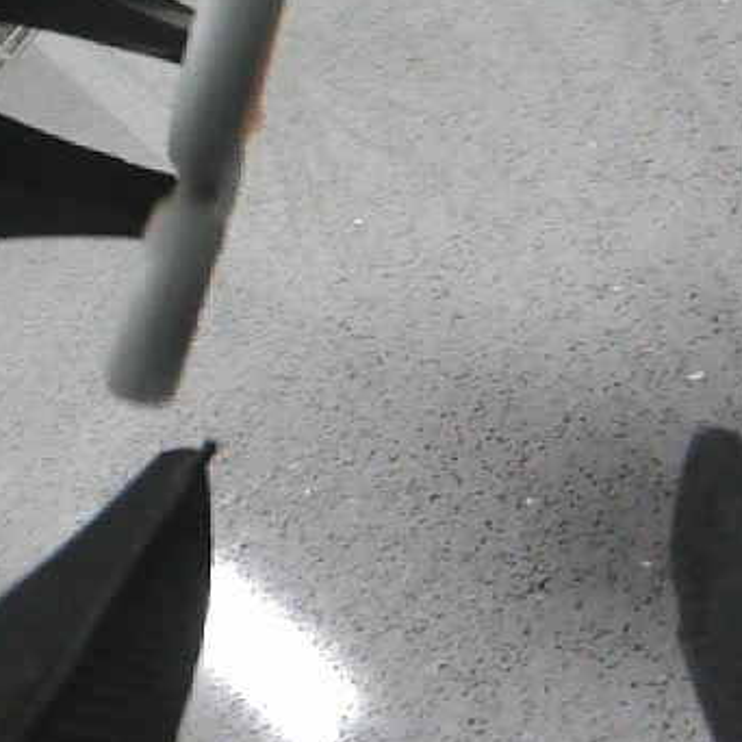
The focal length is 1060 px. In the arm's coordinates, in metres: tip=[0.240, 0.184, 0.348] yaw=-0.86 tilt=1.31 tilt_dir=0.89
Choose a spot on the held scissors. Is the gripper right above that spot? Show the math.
Held scissors: pixel (200, 165)
Going straight down, the gripper lands: below the picture
Gap right in the picture ≈ -0.029 m
Gap up in the picture ≈ 0.062 m
Picture right, in the arm's axes = (cos(yaw), sin(yaw)) = (cos(-0.86), sin(-0.86)) = (0.652, -0.758)
Picture up, in the arm's axes = (-sin(yaw), cos(yaw)) = (0.758, 0.652)
Move = gap right × picture right + gap up × picture up = -0.029 × (0.652, -0.758) + 0.062 × (0.758, 0.652) = (0.028, 0.062) m
New position = tip + move = (0.240, 0.184) + (0.028, 0.062) = (0.268, 0.246) m
Distance to move = √(0.028² + 0.062²) = 0.068 m
Lined up (within 0.02 m)? 0.068 ≥ 0.02, so no
